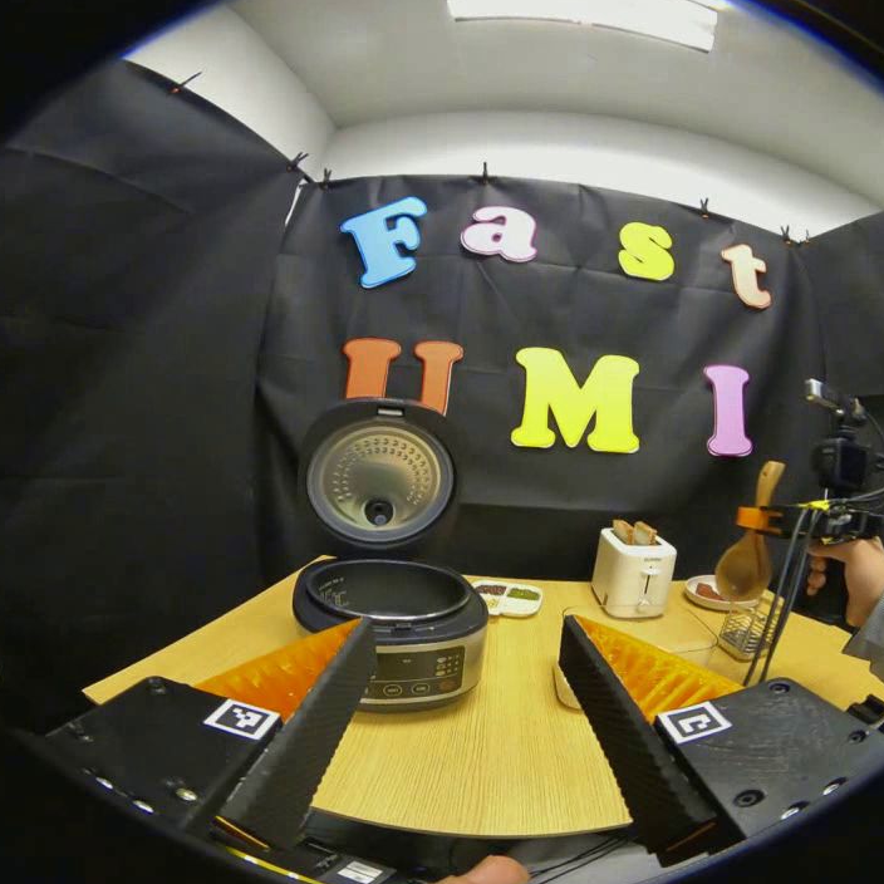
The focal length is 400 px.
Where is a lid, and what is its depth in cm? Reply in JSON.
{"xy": [377, 475], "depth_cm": 54.0}
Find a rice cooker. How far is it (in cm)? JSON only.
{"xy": [393, 620], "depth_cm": 36.8}
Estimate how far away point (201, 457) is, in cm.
81.5
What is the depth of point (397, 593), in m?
0.505
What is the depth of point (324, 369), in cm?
99.1
